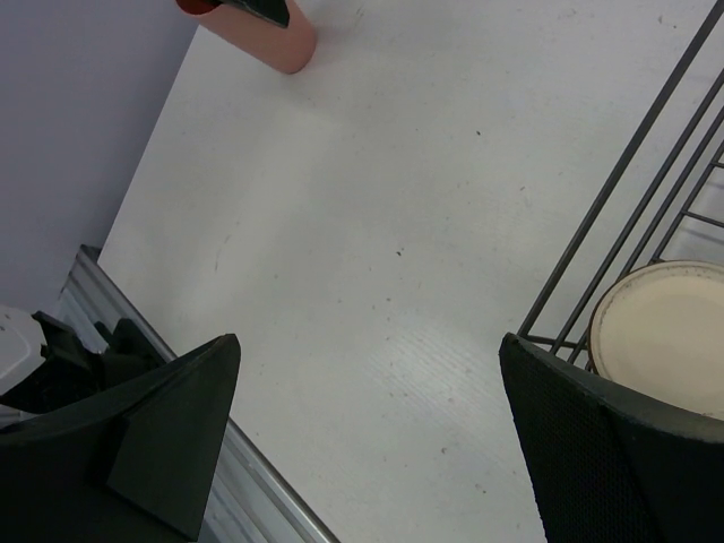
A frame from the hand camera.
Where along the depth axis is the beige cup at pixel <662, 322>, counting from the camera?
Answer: 6.6 inches
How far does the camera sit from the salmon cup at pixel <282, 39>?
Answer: 16.9 inches
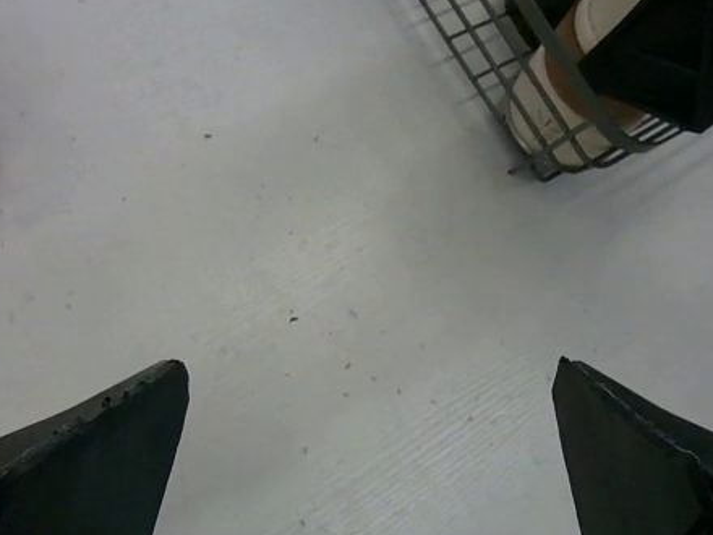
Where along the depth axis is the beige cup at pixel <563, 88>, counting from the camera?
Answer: 12.8 inches
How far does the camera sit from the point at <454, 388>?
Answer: 14.0 inches
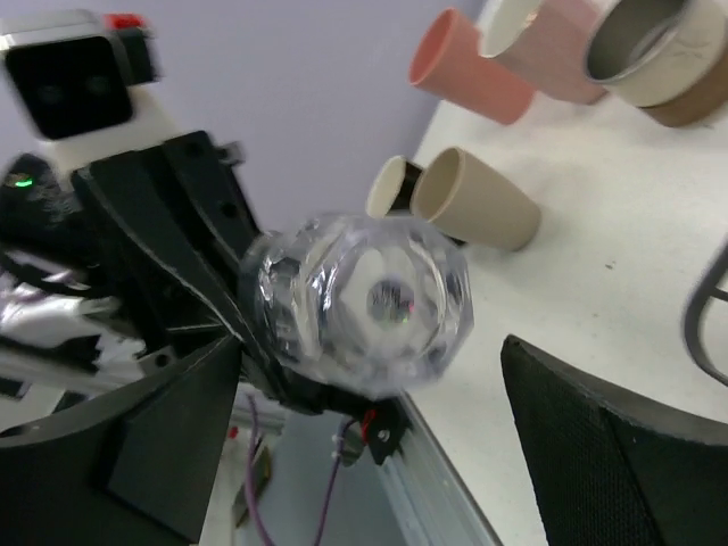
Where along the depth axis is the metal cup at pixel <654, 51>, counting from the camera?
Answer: 10.4 inches
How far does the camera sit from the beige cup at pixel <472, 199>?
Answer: 15.1 inches
